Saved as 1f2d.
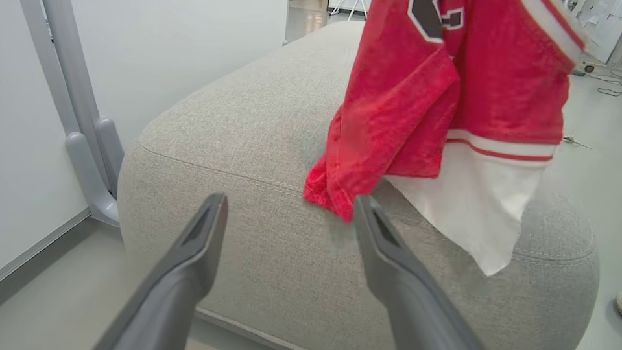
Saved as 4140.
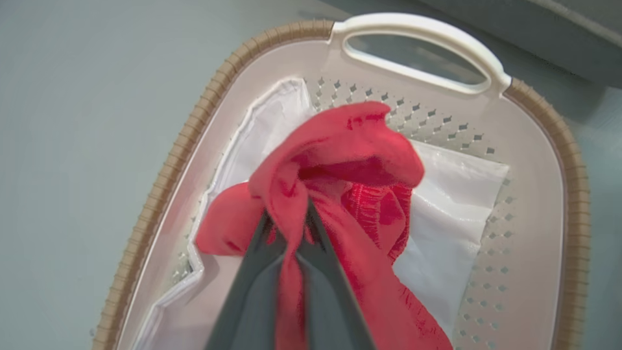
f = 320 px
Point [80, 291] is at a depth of 27.3cm.
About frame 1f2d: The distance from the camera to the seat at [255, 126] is 39.2cm.
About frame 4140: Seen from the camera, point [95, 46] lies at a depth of 36.1cm.
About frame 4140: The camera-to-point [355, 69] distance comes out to 23.6cm.
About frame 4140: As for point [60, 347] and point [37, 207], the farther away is point [37, 207].
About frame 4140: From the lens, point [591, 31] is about 27.1cm away.
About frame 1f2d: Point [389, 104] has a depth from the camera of 23.7cm.
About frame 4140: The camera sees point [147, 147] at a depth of 32.9cm.
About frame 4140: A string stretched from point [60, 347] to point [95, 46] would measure 32.9cm.
